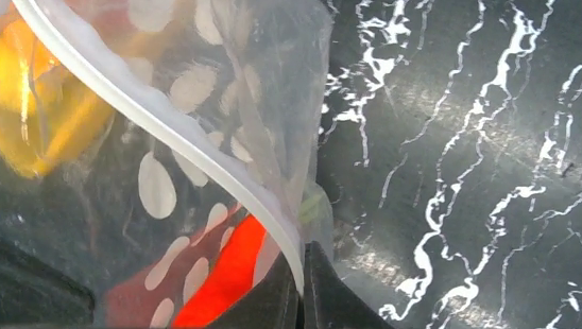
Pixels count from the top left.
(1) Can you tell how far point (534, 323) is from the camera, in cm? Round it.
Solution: That's 38 cm.
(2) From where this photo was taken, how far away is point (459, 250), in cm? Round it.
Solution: About 39 cm.
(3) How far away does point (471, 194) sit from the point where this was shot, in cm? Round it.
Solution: Somewhere near 39 cm.
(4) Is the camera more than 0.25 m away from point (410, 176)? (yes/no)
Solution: yes
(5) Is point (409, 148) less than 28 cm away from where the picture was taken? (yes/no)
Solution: no
